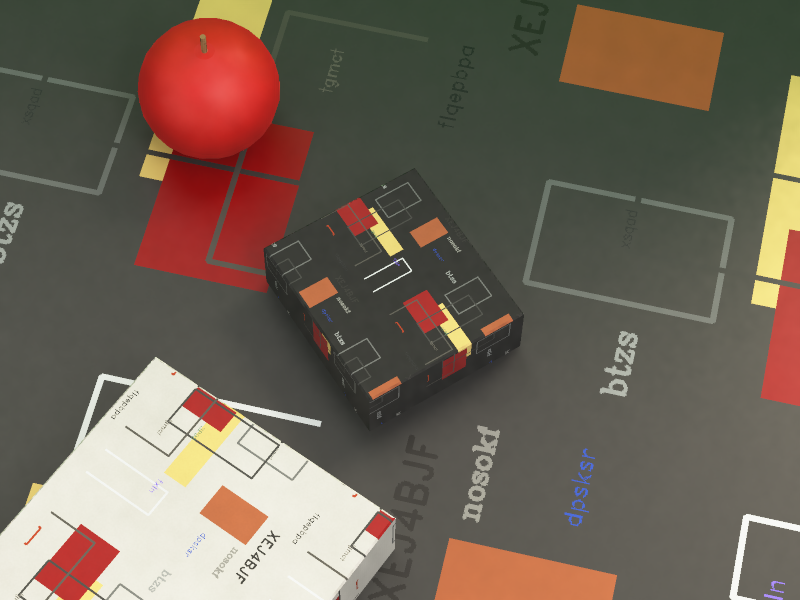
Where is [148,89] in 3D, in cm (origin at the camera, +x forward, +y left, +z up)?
(89.0, 10.6, 8.9)

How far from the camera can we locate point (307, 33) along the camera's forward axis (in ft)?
3.140

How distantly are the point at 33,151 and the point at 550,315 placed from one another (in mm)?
238

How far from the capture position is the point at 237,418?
829 millimetres

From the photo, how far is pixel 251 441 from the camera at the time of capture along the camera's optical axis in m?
0.824

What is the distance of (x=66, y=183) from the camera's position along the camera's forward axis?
0.918 metres

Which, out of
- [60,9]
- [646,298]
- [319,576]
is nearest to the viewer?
[319,576]

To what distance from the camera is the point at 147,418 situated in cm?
82.8

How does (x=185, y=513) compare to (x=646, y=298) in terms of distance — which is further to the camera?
(x=646, y=298)

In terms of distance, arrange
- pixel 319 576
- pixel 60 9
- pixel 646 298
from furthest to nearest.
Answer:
1. pixel 60 9
2. pixel 646 298
3. pixel 319 576

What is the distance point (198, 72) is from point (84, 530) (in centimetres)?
20.0

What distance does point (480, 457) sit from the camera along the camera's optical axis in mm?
858

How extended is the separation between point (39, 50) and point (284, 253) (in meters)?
0.169

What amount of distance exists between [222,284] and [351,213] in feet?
0.212

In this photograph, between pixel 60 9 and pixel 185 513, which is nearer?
pixel 185 513

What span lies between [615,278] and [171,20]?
0.236 m

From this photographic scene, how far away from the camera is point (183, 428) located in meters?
0.826

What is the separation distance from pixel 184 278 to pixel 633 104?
0.215m

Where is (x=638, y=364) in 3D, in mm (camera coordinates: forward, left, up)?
(879, -99, -27)

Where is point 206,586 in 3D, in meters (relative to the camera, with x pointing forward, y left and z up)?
(0.795, 0.073, -0.108)

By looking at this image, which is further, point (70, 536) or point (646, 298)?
point (646, 298)

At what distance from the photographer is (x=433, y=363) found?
845mm

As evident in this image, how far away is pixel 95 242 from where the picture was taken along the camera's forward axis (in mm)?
904
